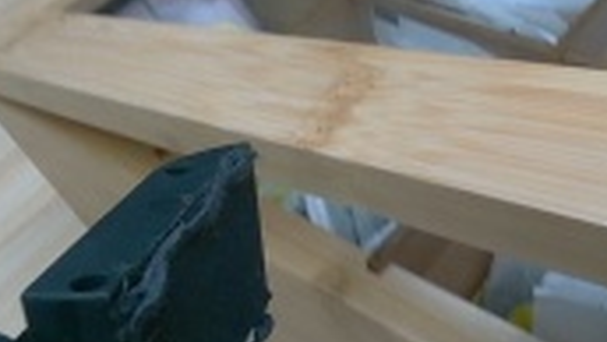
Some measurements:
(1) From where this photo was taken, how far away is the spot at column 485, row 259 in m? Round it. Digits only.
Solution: 0.18
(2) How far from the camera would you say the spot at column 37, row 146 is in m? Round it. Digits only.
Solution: 0.25
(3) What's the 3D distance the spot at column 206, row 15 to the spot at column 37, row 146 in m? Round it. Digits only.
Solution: 0.06
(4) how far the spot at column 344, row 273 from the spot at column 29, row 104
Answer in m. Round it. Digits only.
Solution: 0.11
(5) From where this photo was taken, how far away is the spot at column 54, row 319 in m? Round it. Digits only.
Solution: 0.07
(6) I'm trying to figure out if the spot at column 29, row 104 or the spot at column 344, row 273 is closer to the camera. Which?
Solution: spot at column 344, row 273
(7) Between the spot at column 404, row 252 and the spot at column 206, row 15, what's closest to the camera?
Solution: spot at column 404, row 252
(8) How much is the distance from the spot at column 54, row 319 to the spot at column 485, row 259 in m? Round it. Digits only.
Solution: 0.12
